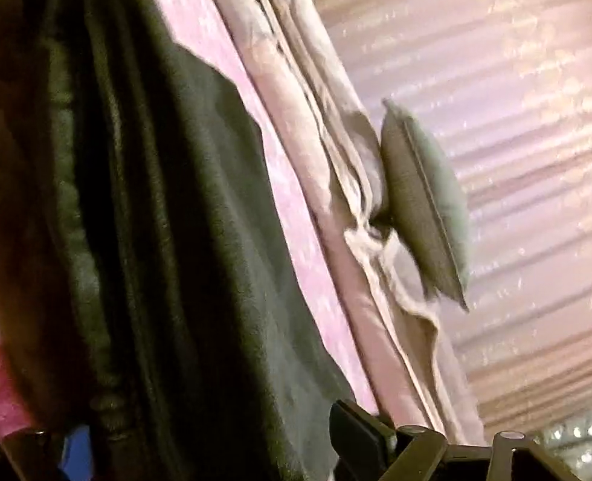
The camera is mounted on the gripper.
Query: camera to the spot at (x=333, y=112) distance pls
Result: 82.1 centimetres from the camera.
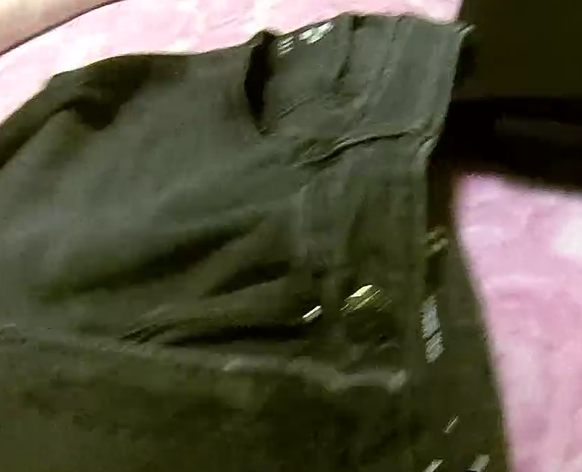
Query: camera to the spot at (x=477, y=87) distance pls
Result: 22.2 centimetres from the camera.
